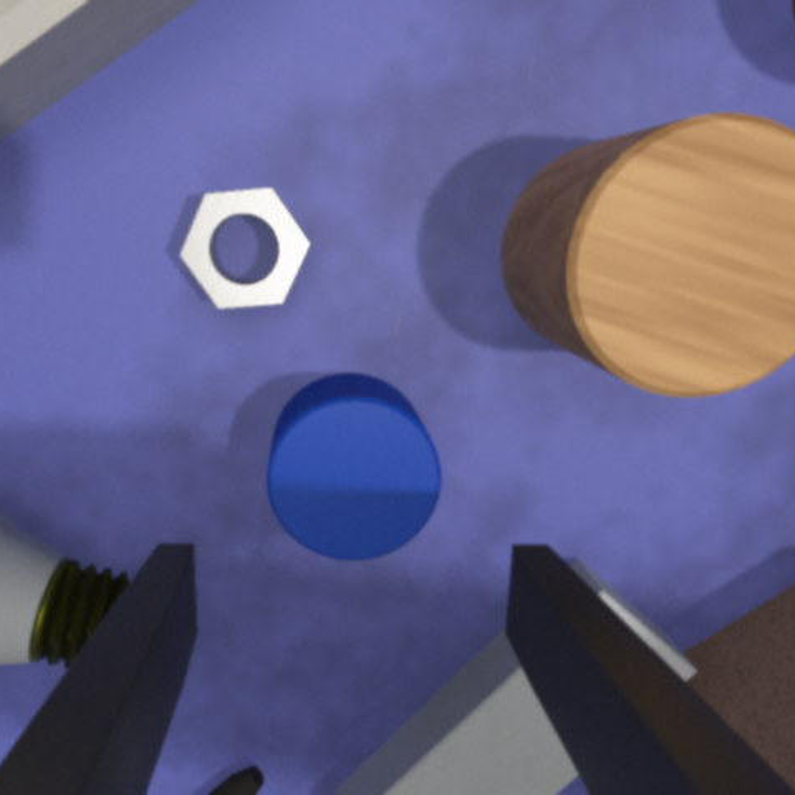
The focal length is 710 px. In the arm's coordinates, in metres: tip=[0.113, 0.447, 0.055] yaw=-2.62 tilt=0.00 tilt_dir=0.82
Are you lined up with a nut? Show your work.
Nut: at (211, 264)
Going straight down, the gripper lands at: (345, 529)
Error right in the image ~ -0.031 m
Error up in the image ~ 0.060 m
Image right, in the arm's axes = (cos(yaw), sin(yaw)) = (cos(-2.62), sin(-2.62)) = (-0.867, -0.498)
Image up, in the arm's axes = (-sin(yaw), cos(yaw)) = (0.498, -0.867)
Move = error right * image right + error up * image up = -0.031 * (-0.867, -0.498) + 0.060 * (0.498, -0.867) = (0.057, -0.037) m
New position = tip + move = (0.113, 0.447) + (0.057, -0.037) = (0.170, 0.410) m
Length of the move = sqrt(0.057**2 + (-0.037)**2) = 0.068 m
Lined up (within 0.02 m)? 0.068 >= 0.02, so no
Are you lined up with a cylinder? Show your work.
Cylinder: at (351, 467)
Going straight down, the gripper lands at: (345, 529)
Error right in the image ~ 0.002 m
Error up in the image ~ 0.015 m
Image right, in the arm's axes = (cos(yaw), sin(yaw)) = (cos(-2.62), sin(-2.62)) = (-0.867, -0.498)
Image up, in the arm's axes = (-sin(yaw), cos(yaw)) = (0.498, -0.867)
Move = error right * image right + error up * image up = 0.002 * (-0.867, -0.498) + 0.015 * (0.498, -0.867) = (0.006, -0.014) m
New position = tip + move = (0.113, 0.447) + (0.006, -0.014) = (0.119, 0.433) m
Length of the move = sqrt(0.006**2 + (-0.014)**2) = 0.015 m
Lined up (within 0.02 m)? 0.015 < 0.02, so yes
